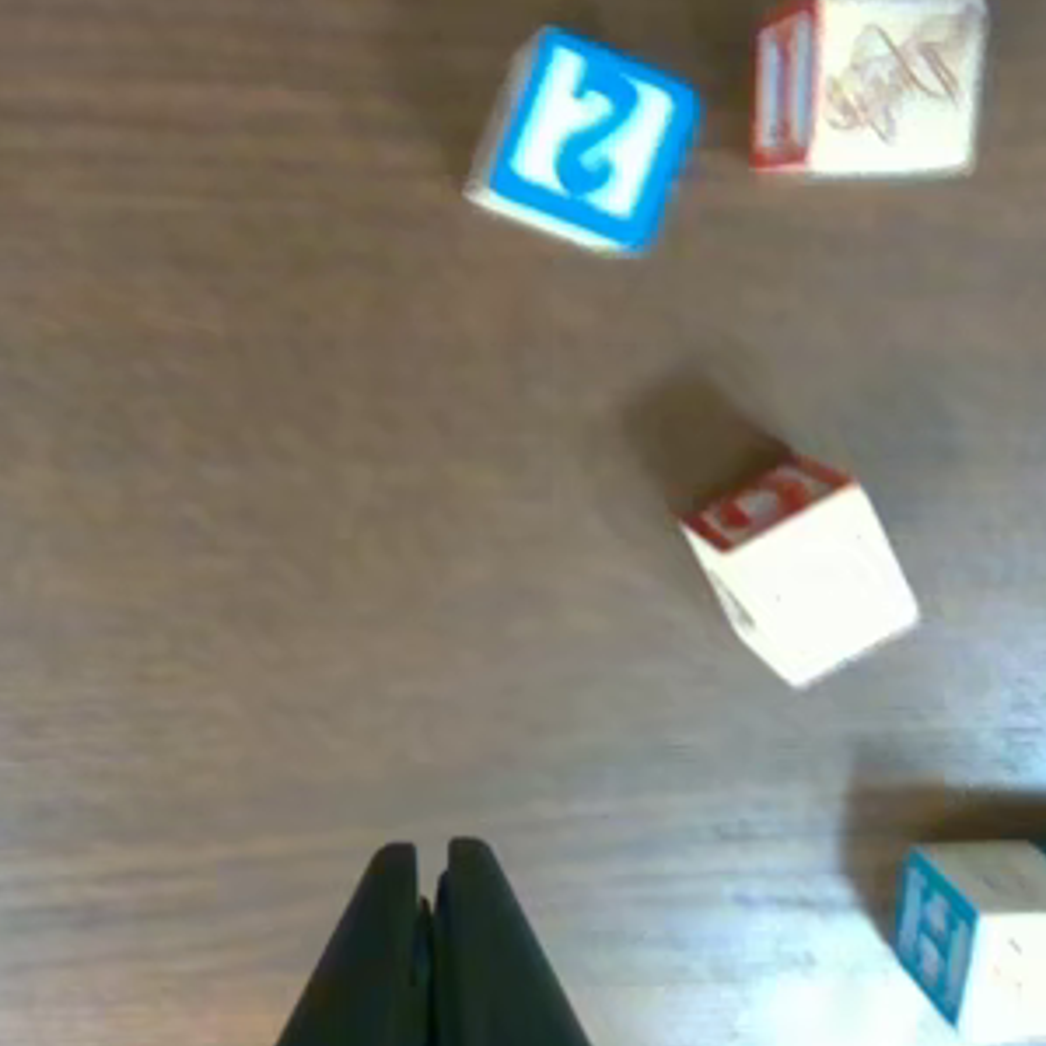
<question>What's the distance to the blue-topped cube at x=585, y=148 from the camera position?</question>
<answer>19.7 centimetres</answer>
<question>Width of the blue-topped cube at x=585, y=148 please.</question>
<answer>3.3 centimetres</answer>
